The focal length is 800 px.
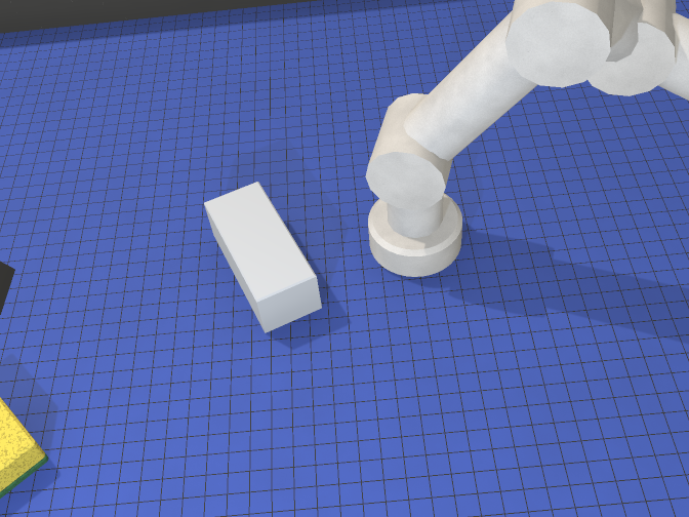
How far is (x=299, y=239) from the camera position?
716 mm

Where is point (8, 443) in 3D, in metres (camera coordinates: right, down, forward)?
(-0.242, 0.133, 0.575)

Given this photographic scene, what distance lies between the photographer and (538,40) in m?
0.475

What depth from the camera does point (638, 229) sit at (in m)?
0.694

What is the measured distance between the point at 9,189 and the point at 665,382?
24.46 inches

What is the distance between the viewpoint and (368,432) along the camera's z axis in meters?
0.592

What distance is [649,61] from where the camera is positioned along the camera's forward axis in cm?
53.5

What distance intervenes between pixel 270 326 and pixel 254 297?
38 millimetres

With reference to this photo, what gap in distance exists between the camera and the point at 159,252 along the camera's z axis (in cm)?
71.9

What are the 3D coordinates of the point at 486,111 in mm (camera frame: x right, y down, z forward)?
(96, -99, 540)

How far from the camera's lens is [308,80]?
857mm

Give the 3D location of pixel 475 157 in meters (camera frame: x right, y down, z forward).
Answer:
(0.125, -0.097, 0.765)

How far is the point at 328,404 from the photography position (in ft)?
1.998

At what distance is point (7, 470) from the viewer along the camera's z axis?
56.9cm

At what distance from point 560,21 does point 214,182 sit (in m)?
0.402

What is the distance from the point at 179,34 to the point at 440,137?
47.7cm

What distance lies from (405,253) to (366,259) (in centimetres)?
5.2
